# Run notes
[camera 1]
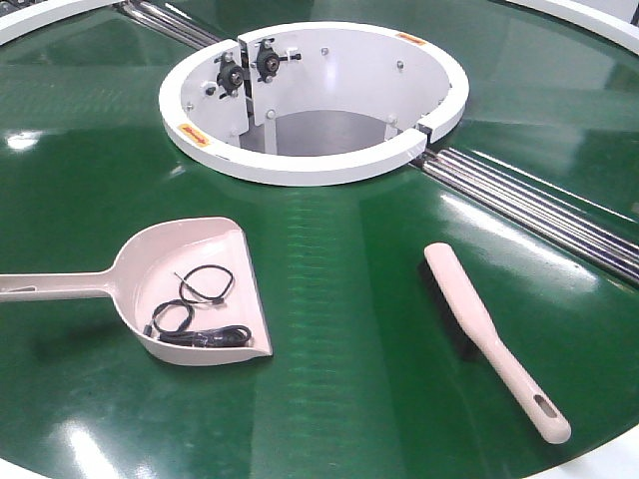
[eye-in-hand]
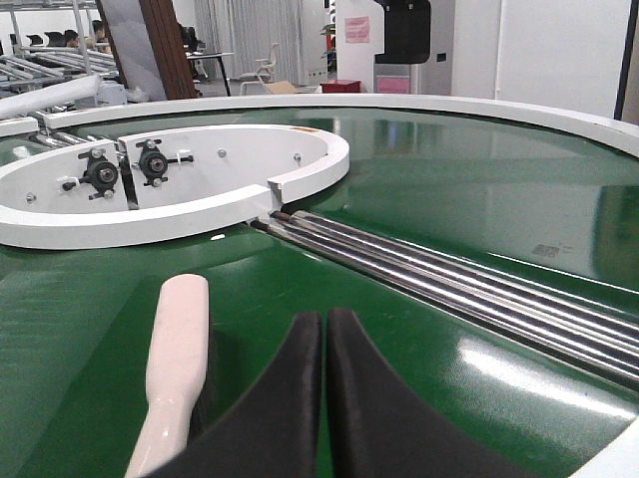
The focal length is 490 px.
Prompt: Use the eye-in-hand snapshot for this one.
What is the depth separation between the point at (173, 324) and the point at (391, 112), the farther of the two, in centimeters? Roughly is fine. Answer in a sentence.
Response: The point at (391, 112) is farther by 109 centimeters.

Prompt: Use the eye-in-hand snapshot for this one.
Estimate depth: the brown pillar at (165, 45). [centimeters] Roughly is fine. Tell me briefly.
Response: 195 centimeters.

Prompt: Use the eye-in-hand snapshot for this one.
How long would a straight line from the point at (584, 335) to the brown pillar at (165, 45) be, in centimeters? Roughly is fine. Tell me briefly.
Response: Estimated: 193 centimeters.

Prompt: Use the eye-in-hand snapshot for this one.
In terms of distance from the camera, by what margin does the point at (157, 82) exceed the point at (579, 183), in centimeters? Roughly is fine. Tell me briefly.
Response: Roughly 129 centimeters.

